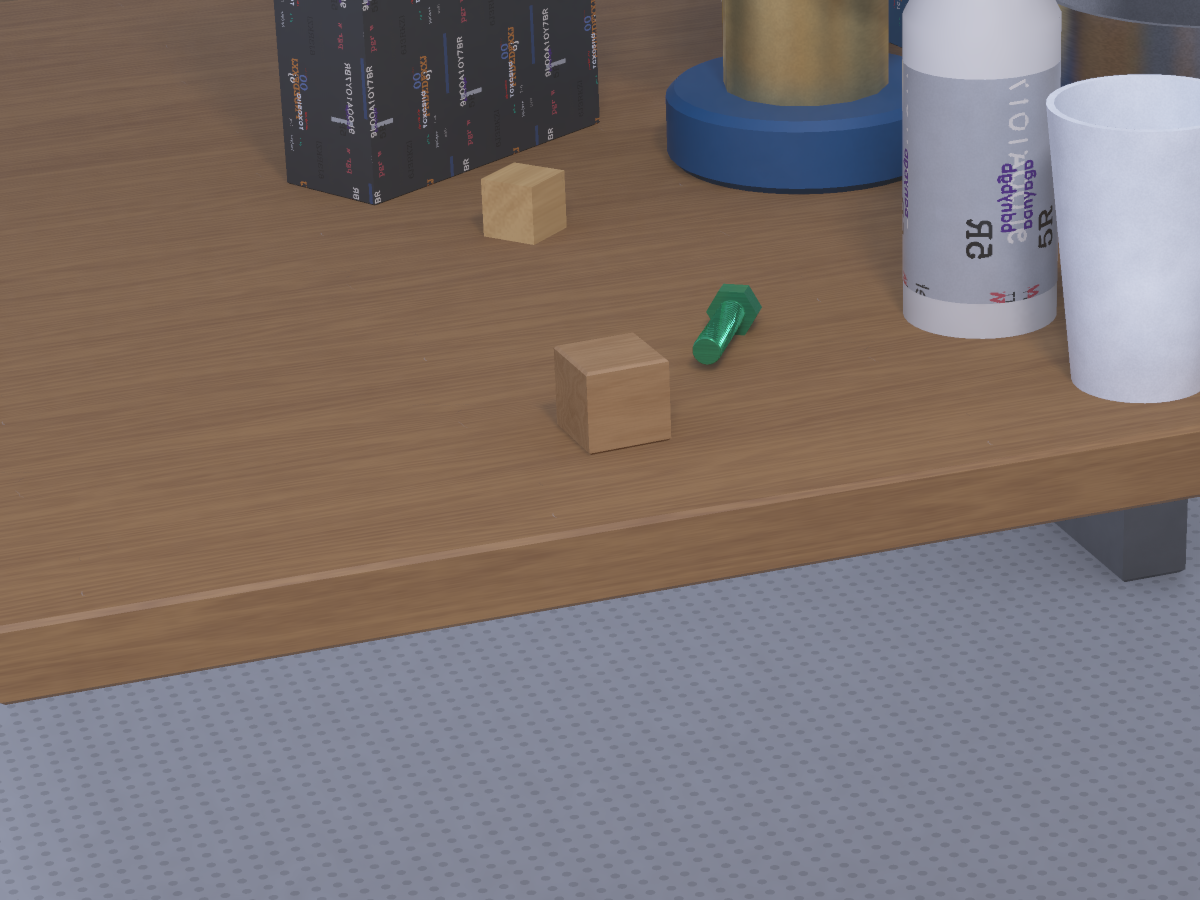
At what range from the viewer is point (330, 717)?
106.02 inches

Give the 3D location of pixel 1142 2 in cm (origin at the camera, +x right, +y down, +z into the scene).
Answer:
(25.7, -21.2, 159.9)

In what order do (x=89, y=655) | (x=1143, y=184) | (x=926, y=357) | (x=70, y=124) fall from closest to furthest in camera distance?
(x=89, y=655), (x=1143, y=184), (x=926, y=357), (x=70, y=124)

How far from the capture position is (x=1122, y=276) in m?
1.278

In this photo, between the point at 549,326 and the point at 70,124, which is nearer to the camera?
the point at 549,326

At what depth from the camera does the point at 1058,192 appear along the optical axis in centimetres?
128.9

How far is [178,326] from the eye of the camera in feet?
4.659

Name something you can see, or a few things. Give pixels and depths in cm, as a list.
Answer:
- cup [1129, 233]: 126.9 cm
- cube [612, 393]: 126.6 cm

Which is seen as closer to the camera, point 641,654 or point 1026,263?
point 1026,263

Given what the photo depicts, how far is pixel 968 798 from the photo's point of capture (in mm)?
2531

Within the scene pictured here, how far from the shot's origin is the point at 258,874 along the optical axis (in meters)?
2.463

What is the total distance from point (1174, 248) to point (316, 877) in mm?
1316

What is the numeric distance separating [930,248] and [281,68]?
0.362 m

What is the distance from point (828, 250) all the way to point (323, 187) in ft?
0.829

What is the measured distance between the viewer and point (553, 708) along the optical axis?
2.693 metres

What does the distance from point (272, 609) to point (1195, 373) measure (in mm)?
375

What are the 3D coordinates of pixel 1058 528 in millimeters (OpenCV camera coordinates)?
(405, 69, 2983)

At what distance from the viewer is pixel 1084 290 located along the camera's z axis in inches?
50.86
